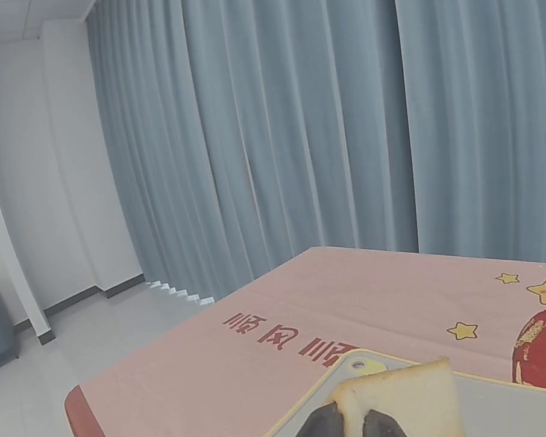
<question>Please identify which of the surface at <73, 261> and the surface at <525, 9> is nearest the camera.</question>
<answer>The surface at <525, 9>.</answer>
<question>Please identify which of the surface at <372, 137> and the surface at <101, 129> is nearest the camera.</question>
<answer>The surface at <372, 137>.</answer>
<question>Please identify which of the surface at <233, 229> and the surface at <294, 54> is nearest the camera.</question>
<answer>The surface at <294, 54>.</answer>
<question>Distance, the surface at <233, 229> to the surface at <73, 261>? Use metres.</question>
<answer>2.38 m.</answer>
<question>Give me the range from the camera to the surface at <329, 320>. Use metres.</question>
<answer>0.41 m.</answer>
